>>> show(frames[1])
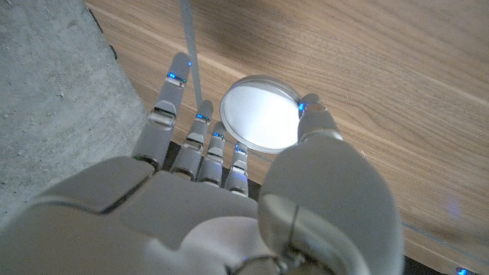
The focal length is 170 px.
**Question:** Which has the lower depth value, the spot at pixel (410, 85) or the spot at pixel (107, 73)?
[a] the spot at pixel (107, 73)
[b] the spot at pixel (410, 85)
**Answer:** b

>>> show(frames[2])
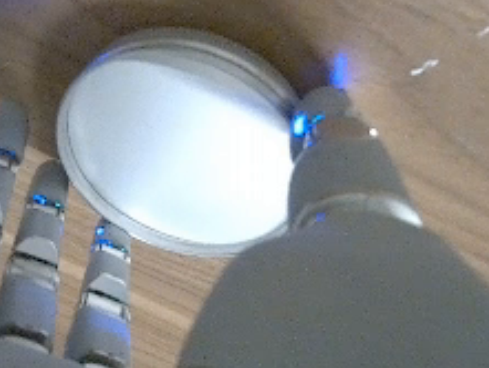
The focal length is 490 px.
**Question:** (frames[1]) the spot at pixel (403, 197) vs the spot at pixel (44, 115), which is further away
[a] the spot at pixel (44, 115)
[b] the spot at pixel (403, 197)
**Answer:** b

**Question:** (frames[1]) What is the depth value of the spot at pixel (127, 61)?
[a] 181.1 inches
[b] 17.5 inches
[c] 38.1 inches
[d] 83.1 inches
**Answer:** b

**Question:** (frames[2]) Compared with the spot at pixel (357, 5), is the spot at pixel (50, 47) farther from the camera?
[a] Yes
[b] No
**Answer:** a

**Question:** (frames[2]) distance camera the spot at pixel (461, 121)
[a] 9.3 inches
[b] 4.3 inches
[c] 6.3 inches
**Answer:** c

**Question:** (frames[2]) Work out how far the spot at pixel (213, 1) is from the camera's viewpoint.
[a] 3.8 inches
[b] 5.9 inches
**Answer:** b

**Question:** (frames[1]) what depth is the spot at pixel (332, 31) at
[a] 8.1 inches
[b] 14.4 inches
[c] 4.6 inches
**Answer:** a

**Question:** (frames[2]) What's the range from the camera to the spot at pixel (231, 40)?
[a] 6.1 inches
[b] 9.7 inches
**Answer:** a

